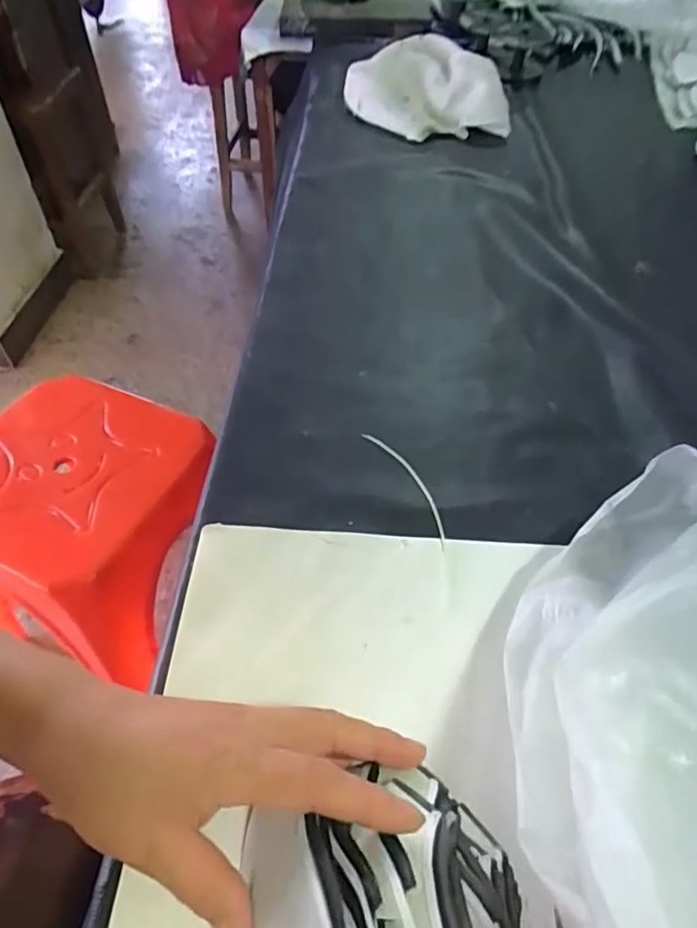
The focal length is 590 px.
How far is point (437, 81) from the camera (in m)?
0.800
